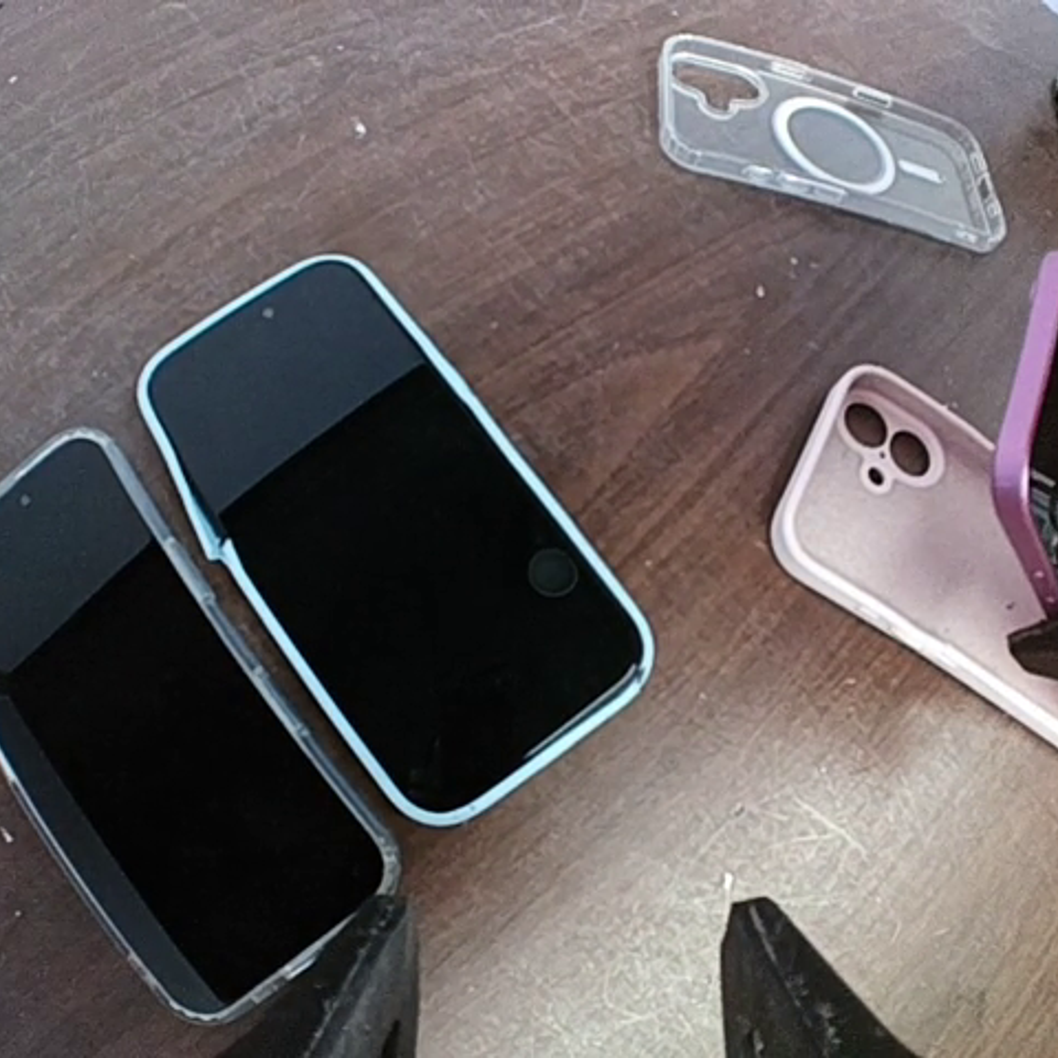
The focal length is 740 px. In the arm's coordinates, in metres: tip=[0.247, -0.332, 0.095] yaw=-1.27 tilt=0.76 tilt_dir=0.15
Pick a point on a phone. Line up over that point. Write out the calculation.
Phone: pixel (188, 805)
Where the gripper would land: (523, 871)
Offset right in the image ≈ -0.082 m
Offset up in the image ≈ 0.012 m
Image right, in the arm's axes = (cos(yaw), sin(yaw)) = (cos(-1.27), sin(-1.27)) = (0.296, -0.955)
Image up, in the arm's axes = (-sin(yaw), cos(yaw)) = (0.955, 0.296)
Move = offset right × image right + offset up × image up = -0.082 × (0.296, -0.955) + 0.012 × (0.955, 0.296) = (-0.013, 0.082) m
Goal = tip + move = (0.247, -0.332) + (-0.013, 0.082) = (0.234, -0.250) m
Distance to move = √((-0.013)² + 0.082²) = 0.083 m
Lined up to begin with (within 0.02 m)? 0.083 ≥ 0.02, so no
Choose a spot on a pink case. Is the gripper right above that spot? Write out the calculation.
Pink case: pixel (909, 552)
Where the gripper would land: (523, 871)
Offset right in the image ≈ 0.115 m
Offset up in the image ≈ 0.088 m
Image right, in the arm's axes = (cos(yaw), sin(yaw)) = (cos(-1.27), sin(-1.27)) = (0.296, -0.955)
Image up, in the arm's axes = (-sin(yaw), cos(yaw)) = (0.955, 0.296)
Move = offset right × image right + offset up × image up = 0.115 × (0.296, -0.955) + 0.088 × (0.955, 0.296) = (0.118, -0.084) m
Goal = tip + move = (0.247, -0.332) + (0.118, -0.084) = (0.365, -0.416) m
Distance to move = √(0.118² + (-0.084)²) = 0.145 m
Lined up (within 0.02 m)? 0.145 ≥ 0.02, so no
